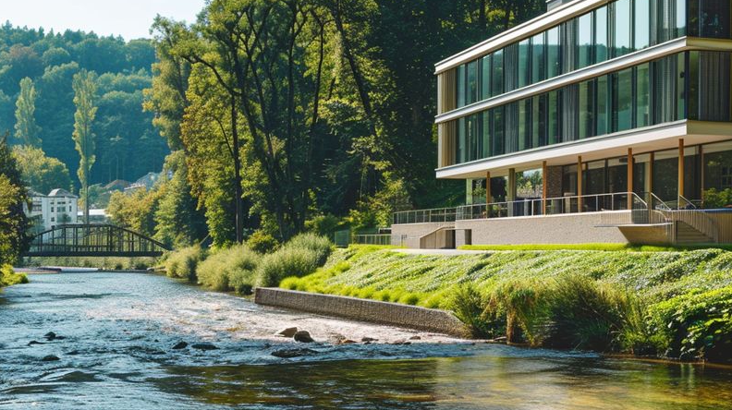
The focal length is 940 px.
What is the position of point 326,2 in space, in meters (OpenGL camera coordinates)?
(-2.42, 12.51, -57.80)

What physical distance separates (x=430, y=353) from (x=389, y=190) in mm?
40004

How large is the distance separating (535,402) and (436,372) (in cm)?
383

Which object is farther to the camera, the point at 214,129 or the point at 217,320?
the point at 214,129

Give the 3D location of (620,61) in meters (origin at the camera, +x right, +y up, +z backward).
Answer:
(10.19, 5.75, -37.33)

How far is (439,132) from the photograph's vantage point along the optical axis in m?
55.9

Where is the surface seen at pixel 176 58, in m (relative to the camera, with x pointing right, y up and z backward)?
(-14.66, 11.32, -72.86)

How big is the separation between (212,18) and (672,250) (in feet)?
129

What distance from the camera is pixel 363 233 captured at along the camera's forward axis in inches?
2304

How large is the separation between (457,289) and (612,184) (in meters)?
19.4

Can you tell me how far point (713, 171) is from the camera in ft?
120

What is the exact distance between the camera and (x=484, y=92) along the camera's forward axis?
49961 mm

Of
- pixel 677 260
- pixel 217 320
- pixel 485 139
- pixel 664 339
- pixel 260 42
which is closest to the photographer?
pixel 664 339

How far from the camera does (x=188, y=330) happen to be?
2758 cm

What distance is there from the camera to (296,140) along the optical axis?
6583 cm

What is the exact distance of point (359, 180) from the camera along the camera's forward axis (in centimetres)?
6658

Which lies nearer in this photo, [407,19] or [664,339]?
[664,339]

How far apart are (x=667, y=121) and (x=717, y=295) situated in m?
18.1

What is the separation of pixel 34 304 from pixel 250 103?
87.8ft

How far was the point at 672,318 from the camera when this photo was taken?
18.2 m

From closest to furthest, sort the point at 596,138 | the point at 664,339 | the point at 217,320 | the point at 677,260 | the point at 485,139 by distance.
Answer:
the point at 664,339, the point at 677,260, the point at 217,320, the point at 596,138, the point at 485,139

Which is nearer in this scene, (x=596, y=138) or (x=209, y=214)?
(x=596, y=138)

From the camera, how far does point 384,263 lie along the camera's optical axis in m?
39.3
